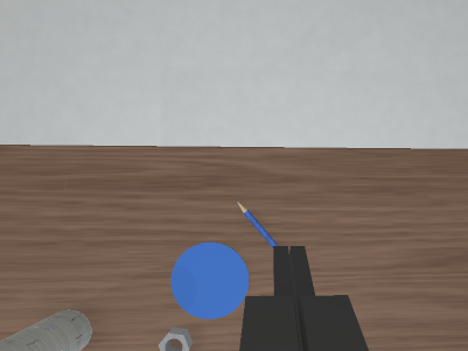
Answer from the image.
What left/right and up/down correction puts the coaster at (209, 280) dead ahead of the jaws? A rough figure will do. The in-plane displacement between the gripper axis and the coaster amounts to 9 centimetres to the left and 13 centimetres down.
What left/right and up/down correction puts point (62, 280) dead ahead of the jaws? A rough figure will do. The in-plane displacement between the gripper axis and point (62, 280) amounts to 26 centimetres to the left and 13 centimetres down.
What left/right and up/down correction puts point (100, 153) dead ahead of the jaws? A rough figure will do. The in-plane displacement between the gripper axis and point (100, 153) amounts to 22 centimetres to the left and 1 centimetre up.
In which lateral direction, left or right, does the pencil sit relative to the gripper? To grasp the pencil, the jaws have to slide left.
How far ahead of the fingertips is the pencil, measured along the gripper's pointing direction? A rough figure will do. Looking down the gripper's axis, the fingertips are behind the pencil by 17 centimetres.
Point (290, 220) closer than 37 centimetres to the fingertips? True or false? True
